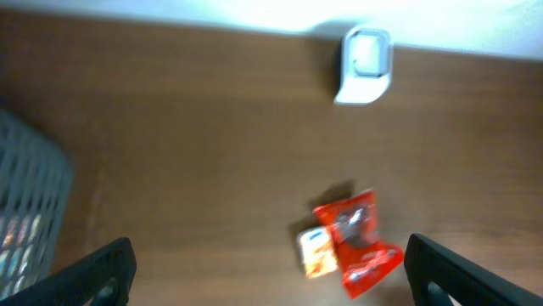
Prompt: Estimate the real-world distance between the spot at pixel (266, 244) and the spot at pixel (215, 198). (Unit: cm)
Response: ~12.1 centimeters.

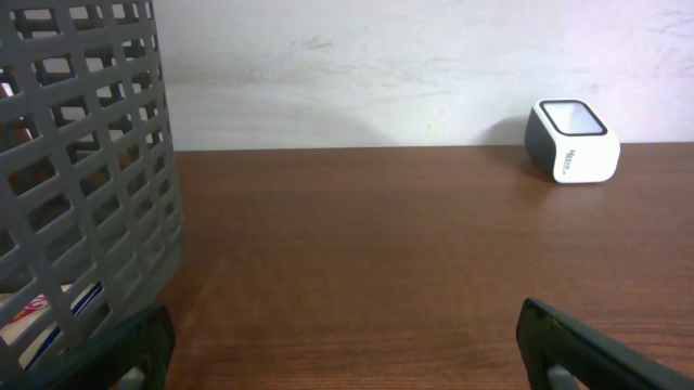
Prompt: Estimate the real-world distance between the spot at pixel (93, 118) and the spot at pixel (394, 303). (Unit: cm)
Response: ~26.6 centimeters.

